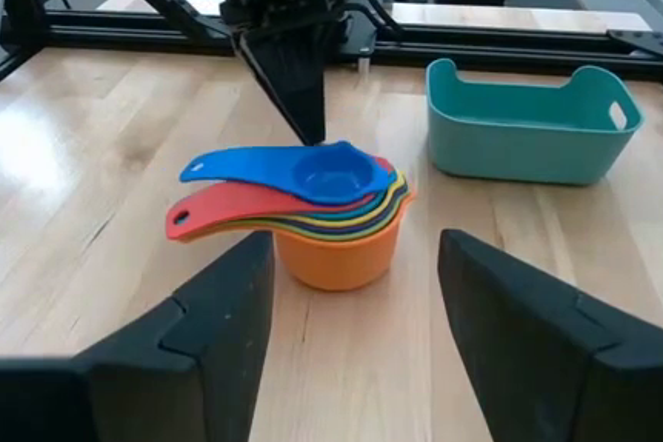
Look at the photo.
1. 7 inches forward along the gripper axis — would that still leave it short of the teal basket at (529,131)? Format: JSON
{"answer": true}
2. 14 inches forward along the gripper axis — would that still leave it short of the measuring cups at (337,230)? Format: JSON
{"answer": false}
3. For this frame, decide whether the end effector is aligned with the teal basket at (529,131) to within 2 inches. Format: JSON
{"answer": false}
